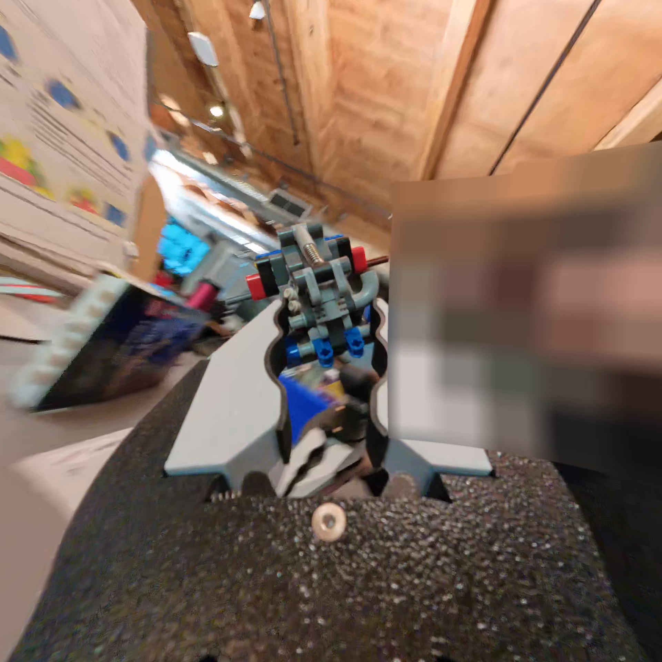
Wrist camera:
farther from camera: the grey lego assembly seen at x=315, y=286 or the wooden ceiling seen at x=376, y=107?
A) the grey lego assembly B) the wooden ceiling

B) the wooden ceiling

Which sits closer to the camera, the blurred box seen at x=107, y=343 or pixel x=345, y=489, in this frame?
A) pixel x=345, y=489 B) the blurred box seen at x=107, y=343

B) the blurred box seen at x=107, y=343

Is pixel x=153, y=363 in front of pixel x=194, y=6, as seen from the camera?
A) Yes B) No

A) Yes

From where this photo was taken, how far away is pixel x=264, y=17?
A) 0.894 meters B) 1.850 meters C) 1.286 meters D) 2.662 meters

D) 2.662 meters

Estimate depth: pixel x=172, y=18.
A) 5.232 meters B) 3.265 meters

B) 3.265 meters

